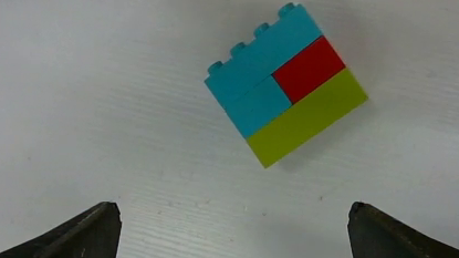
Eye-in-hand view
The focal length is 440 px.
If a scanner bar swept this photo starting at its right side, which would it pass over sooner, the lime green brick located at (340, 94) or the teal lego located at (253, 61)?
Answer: the lime green brick
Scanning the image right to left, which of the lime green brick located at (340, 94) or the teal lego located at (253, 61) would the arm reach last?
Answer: the teal lego
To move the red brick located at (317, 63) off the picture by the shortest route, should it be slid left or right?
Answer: right
